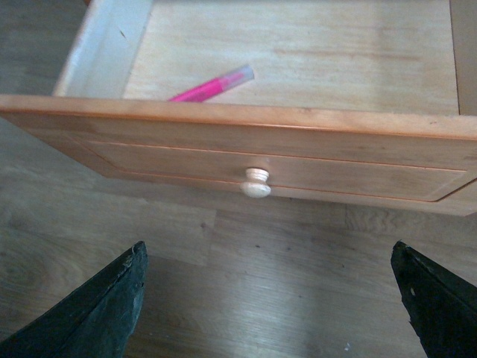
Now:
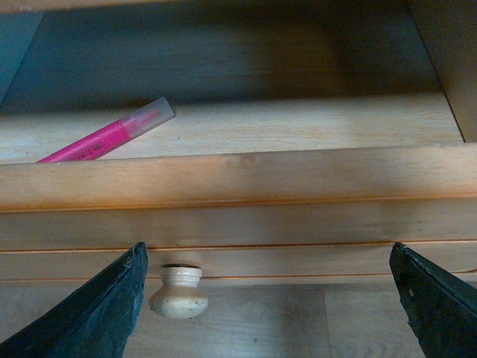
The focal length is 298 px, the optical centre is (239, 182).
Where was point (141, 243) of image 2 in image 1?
on the gripper
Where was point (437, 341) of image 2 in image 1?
on the gripper
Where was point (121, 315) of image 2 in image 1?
on the gripper
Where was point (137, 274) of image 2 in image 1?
on the gripper
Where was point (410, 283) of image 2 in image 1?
on the gripper
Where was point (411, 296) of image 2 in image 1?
on the gripper
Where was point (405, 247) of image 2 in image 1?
on the gripper
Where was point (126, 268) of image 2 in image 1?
on the gripper
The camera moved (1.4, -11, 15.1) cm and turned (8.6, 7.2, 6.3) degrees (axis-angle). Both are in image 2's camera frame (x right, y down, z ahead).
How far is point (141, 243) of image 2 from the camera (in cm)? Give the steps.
Match in image 1: it moves with the camera, so can't triangulate
Depth ≈ 8.4 cm
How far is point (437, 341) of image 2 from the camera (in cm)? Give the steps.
Match in image 1: it moves with the camera, so can't triangulate
Depth ≈ 7.8 cm
